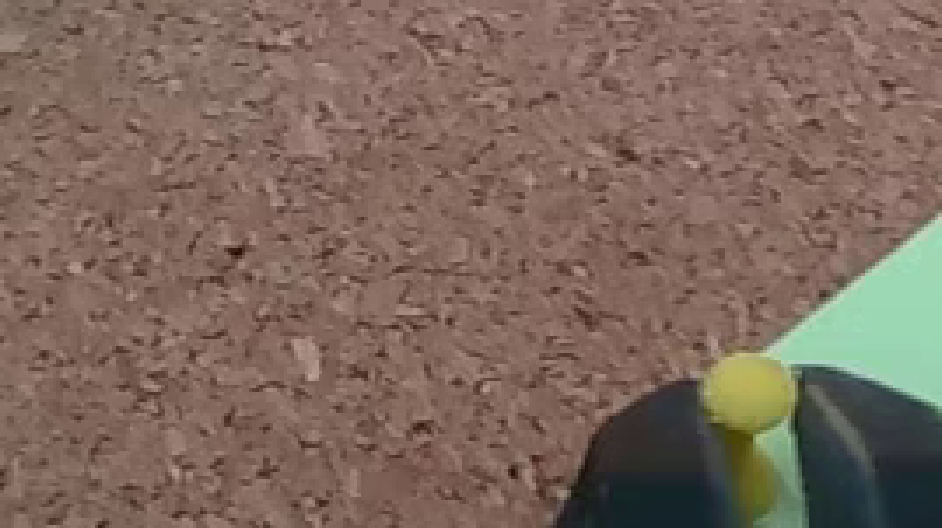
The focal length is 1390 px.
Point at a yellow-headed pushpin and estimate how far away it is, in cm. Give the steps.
Pixel: (747, 389)
Endpoints: (749, 354), (749, 515)
Apparent size = 515 - 354 = 161 px
Real size ~ 1.1 cm
Distance = focal length * real size / apparent size = 1390 * 1.1 / 161 = 9.5 cm
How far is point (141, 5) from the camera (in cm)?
14.2
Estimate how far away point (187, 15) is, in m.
0.141
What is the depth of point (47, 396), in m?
0.114
